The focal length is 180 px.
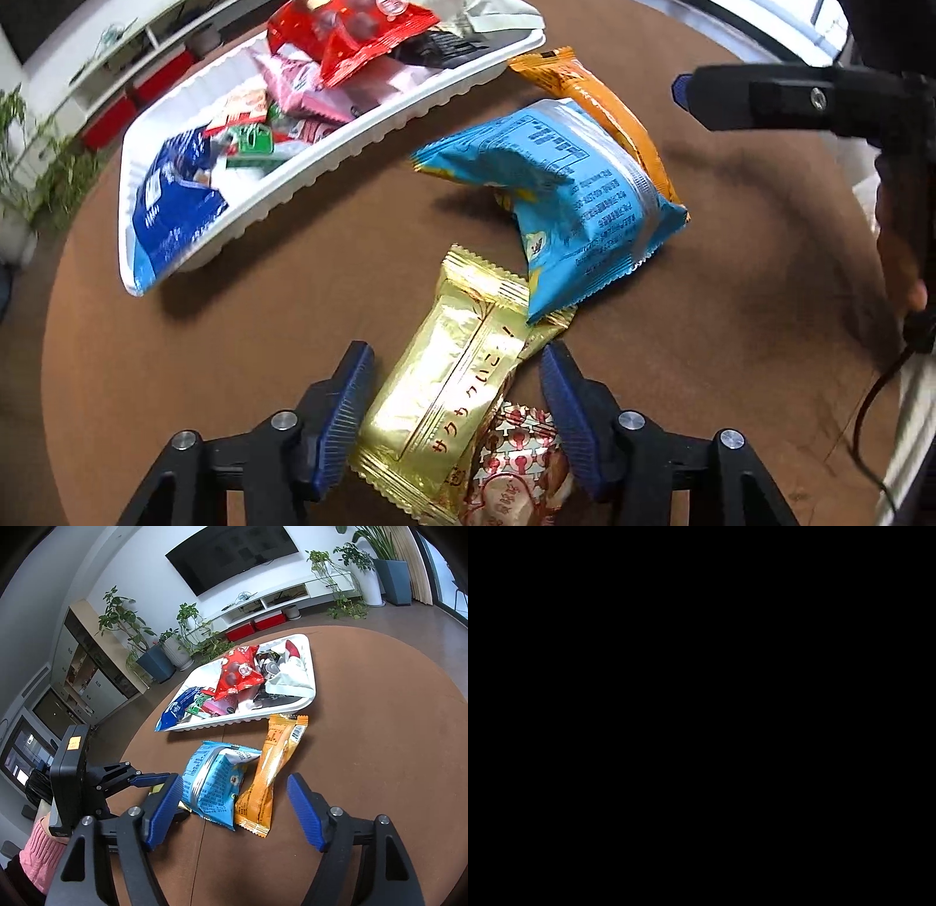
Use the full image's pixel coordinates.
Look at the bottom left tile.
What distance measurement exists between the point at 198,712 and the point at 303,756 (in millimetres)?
175

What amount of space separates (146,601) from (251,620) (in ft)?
4.964

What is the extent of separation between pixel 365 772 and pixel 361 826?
0.288ft

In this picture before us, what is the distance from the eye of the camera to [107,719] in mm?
3566

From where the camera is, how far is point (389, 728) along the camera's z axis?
0.135m

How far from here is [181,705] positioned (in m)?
0.318

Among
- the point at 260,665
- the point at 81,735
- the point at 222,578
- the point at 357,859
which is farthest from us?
the point at 222,578

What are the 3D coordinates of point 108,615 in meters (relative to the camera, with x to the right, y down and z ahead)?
(-1.732, -1.550, 1.624)

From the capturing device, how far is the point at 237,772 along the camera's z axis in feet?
0.554

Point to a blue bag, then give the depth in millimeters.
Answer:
[213,780], 146 millimeters

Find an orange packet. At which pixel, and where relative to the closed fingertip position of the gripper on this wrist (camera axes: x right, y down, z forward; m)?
(269,765), offset (0.028, -0.005, 0.020)

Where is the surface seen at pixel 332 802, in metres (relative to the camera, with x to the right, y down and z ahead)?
(0.083, 0.063, 0.130)

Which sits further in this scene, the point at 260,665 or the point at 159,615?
the point at 159,615

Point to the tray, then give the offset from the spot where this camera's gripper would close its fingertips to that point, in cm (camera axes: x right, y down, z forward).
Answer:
[303, 702], offset (7.1, -6.4, 5.1)

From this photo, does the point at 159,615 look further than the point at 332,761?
Yes

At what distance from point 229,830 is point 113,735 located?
9.882 ft

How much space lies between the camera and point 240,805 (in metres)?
0.149

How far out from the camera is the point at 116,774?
0.623 feet

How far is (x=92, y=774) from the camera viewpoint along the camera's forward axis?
0.160m

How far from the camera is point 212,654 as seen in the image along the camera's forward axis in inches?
81.13
